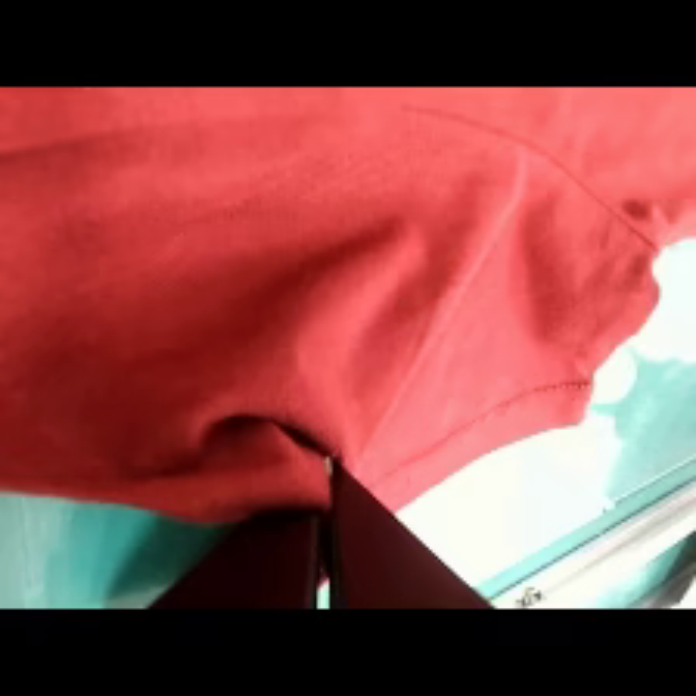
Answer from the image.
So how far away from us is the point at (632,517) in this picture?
~17.2 inches.
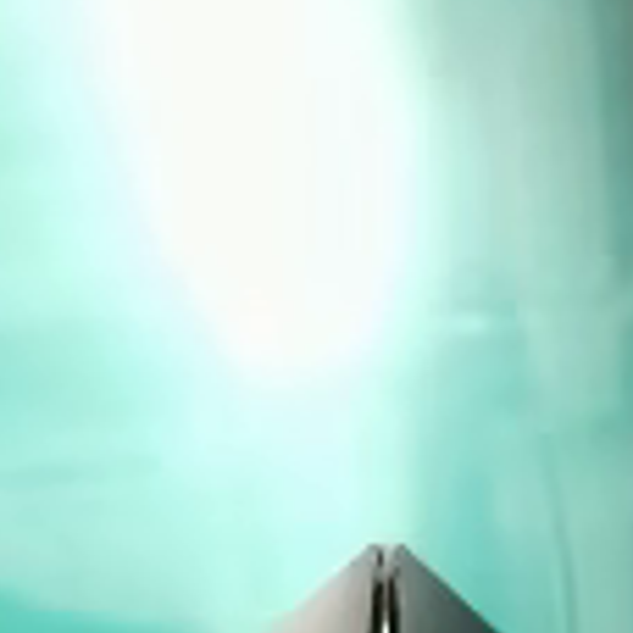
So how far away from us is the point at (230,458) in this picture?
~16.1 inches.
